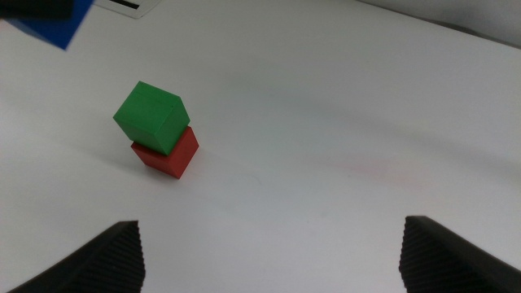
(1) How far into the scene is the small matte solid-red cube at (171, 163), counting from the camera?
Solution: It's 0.417 meters away.
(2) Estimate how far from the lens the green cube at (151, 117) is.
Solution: Its depth is about 0.379 meters.
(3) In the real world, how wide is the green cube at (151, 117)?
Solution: The green cube at (151, 117): about 0.068 meters.
